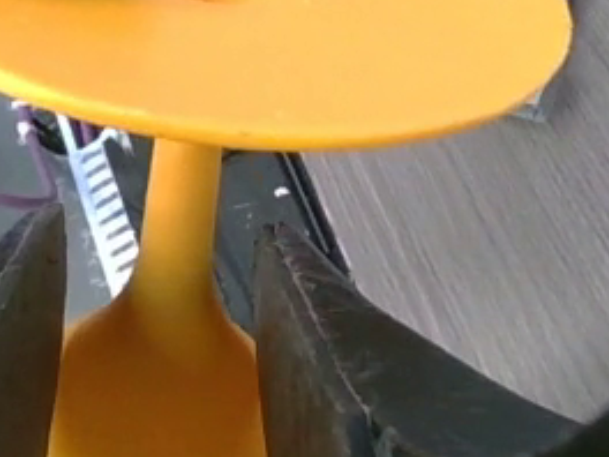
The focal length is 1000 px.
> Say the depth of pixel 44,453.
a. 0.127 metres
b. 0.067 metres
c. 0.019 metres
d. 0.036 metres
a. 0.127 metres
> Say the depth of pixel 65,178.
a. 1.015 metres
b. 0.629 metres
b. 0.629 metres
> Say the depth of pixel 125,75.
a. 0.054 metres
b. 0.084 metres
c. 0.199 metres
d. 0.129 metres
b. 0.084 metres
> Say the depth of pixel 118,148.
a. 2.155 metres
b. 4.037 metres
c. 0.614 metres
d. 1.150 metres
c. 0.614 metres
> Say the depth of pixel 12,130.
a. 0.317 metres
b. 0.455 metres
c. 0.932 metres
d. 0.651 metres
d. 0.651 metres
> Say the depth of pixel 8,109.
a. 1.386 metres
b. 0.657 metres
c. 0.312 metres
b. 0.657 metres
